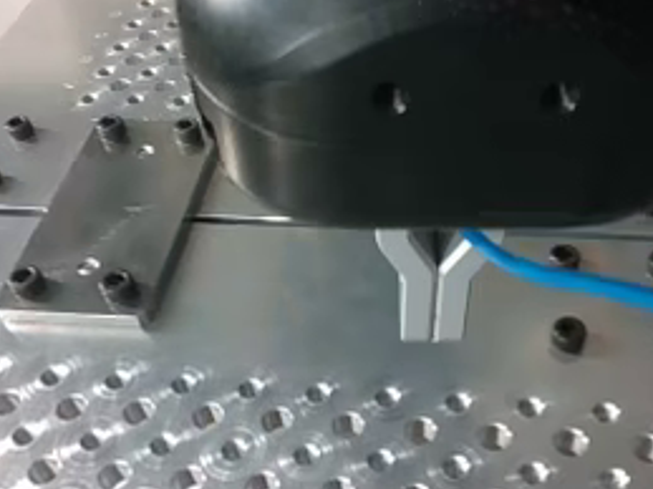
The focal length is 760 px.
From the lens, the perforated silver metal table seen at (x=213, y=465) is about 0.205 m away.
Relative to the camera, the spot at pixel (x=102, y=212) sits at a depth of 0.276 m.
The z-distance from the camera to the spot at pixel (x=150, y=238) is 0.265 m.
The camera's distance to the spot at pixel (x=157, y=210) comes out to 0.275 m.
